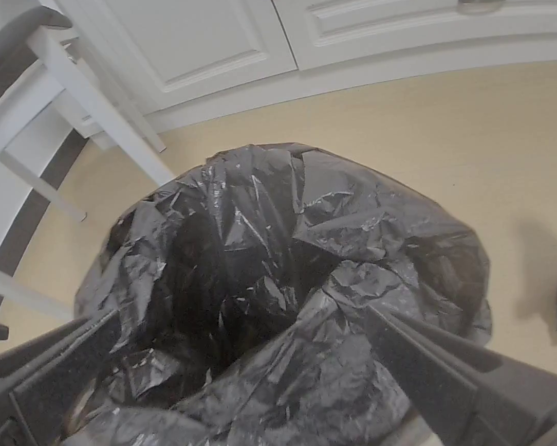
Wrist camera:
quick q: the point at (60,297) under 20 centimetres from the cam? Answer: No
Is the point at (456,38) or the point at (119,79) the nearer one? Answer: point at (456,38)
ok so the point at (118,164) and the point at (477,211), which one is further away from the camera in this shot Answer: point at (118,164)
